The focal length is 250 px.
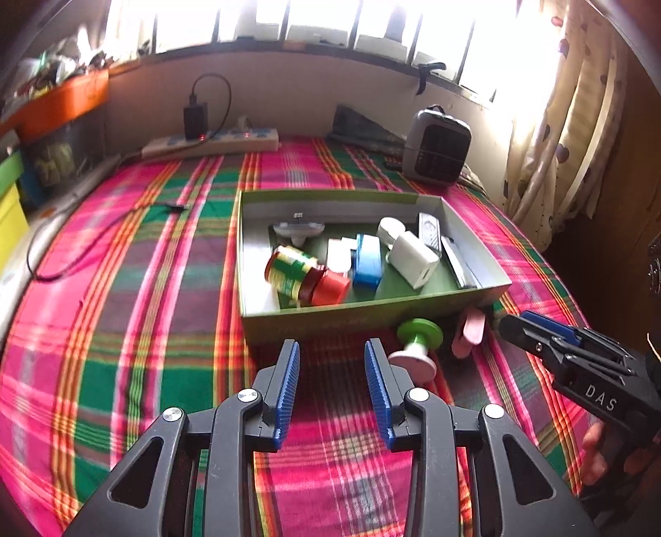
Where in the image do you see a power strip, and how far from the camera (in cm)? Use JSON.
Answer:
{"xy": [210, 142], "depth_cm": 35.1}

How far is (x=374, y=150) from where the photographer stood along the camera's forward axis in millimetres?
478

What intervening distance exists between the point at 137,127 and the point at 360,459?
0.652 meters

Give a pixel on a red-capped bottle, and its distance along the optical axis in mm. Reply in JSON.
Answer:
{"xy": [298, 272], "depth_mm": 168}

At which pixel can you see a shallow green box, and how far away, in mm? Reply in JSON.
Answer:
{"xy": [330, 320], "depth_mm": 154}

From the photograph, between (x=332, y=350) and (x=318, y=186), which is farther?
(x=318, y=186)

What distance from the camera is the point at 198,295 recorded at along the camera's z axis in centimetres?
17.7

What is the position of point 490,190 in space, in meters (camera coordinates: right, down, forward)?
(0.454, -0.254, 0.581)

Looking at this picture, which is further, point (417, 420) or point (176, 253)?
point (176, 253)

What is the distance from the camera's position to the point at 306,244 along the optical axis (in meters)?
0.232

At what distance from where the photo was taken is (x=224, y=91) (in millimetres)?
370

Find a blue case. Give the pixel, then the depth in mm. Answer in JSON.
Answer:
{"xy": [367, 260], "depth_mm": 209}

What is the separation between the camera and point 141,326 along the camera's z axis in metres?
0.149

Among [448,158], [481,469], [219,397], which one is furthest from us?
[448,158]

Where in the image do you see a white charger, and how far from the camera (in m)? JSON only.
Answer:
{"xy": [413, 257], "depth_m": 0.206}

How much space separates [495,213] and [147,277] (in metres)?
0.544

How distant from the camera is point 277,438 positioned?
0.065 meters

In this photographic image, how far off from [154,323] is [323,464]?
5.88 inches

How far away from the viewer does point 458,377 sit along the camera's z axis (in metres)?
0.166

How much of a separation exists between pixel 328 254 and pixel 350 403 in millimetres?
110

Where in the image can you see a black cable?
[45,279]

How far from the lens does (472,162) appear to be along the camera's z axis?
583 millimetres

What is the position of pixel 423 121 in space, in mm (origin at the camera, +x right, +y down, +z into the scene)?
(150, -254, 329)
